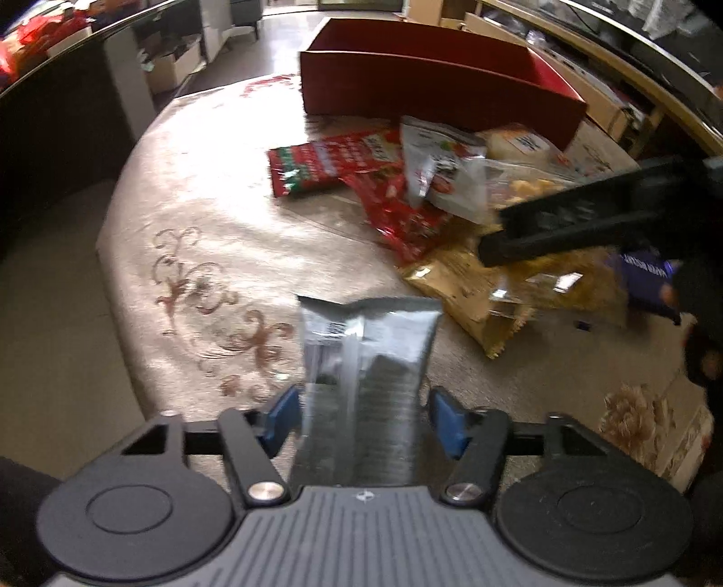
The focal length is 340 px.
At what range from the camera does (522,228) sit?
13.4 centimetres

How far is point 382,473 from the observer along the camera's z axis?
0.404 feet

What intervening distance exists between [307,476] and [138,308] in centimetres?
14.5

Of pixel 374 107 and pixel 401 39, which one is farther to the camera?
pixel 401 39

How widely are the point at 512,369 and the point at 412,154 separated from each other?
5.87 inches

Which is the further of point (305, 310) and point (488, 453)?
point (305, 310)

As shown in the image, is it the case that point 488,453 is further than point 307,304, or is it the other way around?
point 307,304

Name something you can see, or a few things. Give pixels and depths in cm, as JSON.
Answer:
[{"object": "silver packet", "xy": [366, 361], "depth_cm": 13.6}]

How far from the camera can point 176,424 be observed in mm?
81

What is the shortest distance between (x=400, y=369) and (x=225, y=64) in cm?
149.3

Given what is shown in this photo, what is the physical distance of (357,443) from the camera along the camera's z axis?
12.6 cm

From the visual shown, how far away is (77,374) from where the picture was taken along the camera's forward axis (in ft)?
1.333

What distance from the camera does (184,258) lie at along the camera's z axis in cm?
19.4

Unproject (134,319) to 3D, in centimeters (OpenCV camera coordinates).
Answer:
(-14.2, 0.4, 17.2)

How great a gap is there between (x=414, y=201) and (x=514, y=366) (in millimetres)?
115

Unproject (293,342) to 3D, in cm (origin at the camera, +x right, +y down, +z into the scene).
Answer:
(-3.7, 1.5, 17.3)

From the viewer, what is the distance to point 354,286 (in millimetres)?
191

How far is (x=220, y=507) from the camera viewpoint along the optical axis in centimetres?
5.1
